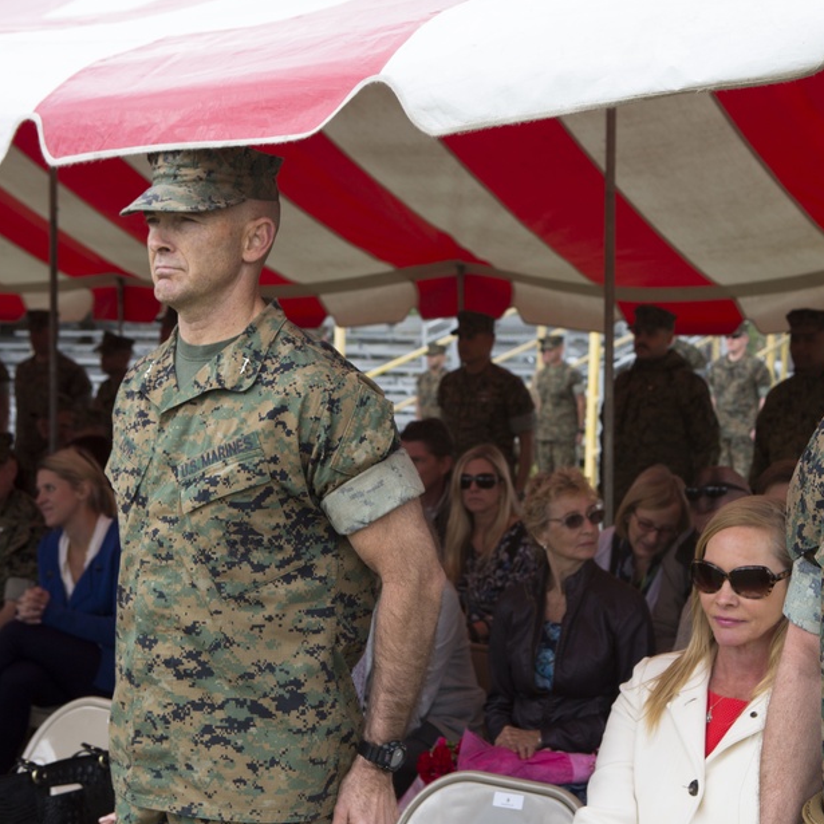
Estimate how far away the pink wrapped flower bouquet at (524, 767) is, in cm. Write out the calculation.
Opposite edges: (458, 749), (594, 770)
Real size ≈ 36.2 cm
Size in the image = sqrt((594 - 458)^2 + (770 - 749)^2) = 138 px
Focal length ≈ 1340 px
Distance = focal length * real size / size in the image = 1340 * 36.2 / 138 = 351.5 cm
